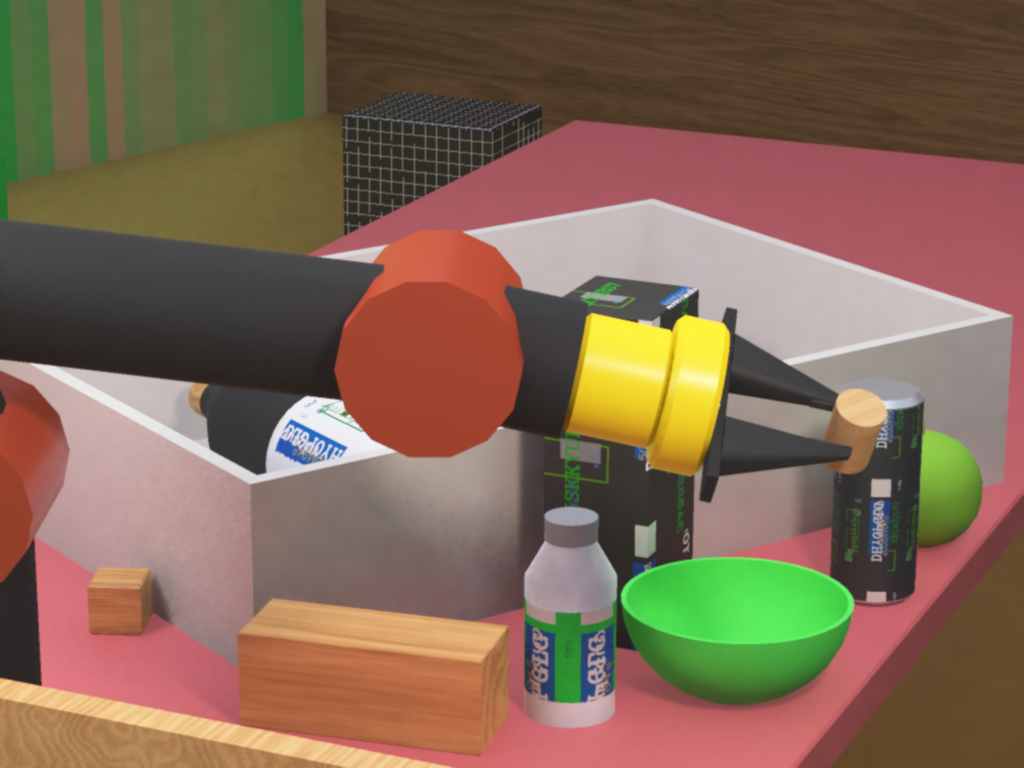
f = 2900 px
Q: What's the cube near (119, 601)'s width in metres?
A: around 0.04 meters
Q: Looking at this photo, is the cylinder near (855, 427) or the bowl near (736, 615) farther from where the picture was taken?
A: the bowl
